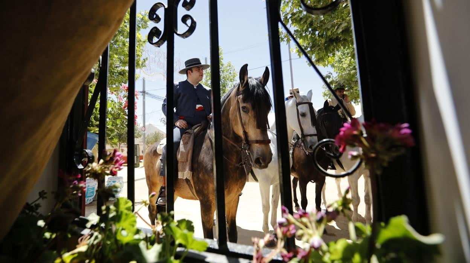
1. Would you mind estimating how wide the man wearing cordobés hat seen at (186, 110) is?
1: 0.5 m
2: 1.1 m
1
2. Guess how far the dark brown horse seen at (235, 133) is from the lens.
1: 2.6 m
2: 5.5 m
1
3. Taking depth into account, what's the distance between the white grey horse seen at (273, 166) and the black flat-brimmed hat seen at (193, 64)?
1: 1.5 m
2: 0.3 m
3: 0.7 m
1
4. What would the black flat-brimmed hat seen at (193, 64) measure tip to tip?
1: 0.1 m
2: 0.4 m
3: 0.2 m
2
